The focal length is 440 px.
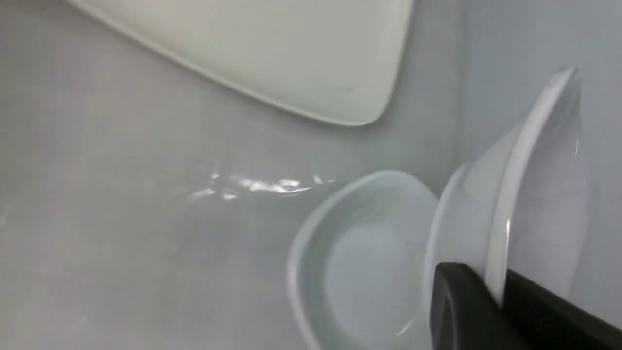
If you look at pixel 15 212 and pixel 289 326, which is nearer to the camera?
pixel 15 212

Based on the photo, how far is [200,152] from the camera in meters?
0.25

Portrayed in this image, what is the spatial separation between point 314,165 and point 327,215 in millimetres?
43

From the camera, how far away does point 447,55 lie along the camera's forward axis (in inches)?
14.43

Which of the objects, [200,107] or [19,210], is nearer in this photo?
[19,210]

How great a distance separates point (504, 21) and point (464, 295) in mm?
301

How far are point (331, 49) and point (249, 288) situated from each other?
167 millimetres

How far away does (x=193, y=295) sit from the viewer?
0.779 feet

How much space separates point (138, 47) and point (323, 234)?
0.487 feet

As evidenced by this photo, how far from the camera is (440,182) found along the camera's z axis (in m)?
0.34

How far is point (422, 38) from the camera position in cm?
35.6

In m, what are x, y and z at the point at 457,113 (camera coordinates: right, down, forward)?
(0.116, -0.054, 0.353)

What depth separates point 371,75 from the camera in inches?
11.82

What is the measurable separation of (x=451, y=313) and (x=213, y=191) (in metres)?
0.18

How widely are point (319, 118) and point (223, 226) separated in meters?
0.09

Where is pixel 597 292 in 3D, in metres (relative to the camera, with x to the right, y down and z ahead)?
(0.149, 0.059, 0.230)

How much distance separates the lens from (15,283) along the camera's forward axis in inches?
7.93

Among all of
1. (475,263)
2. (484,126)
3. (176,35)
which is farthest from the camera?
(484,126)

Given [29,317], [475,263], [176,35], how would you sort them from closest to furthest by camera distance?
[475,263]
[29,317]
[176,35]

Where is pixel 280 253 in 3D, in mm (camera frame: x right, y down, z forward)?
(-19, 44, 263)

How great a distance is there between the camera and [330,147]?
0.965ft

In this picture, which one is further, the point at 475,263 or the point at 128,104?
the point at 128,104

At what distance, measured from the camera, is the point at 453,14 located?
0.38 m
